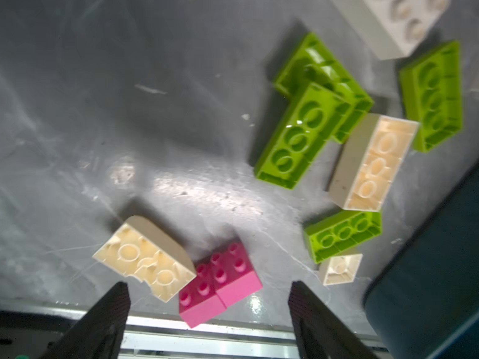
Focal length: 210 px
Prompt: Which horizontal direction in the frame leads the lime oblong brick at (345, 229) to the small pink lego at (236, 282)?
Response: Left

Prompt: With the gripper fingers opening to 4.4 centimetres, is the small pink lego at (236, 282) too wide to fit between them? (Y/N)
Response: N

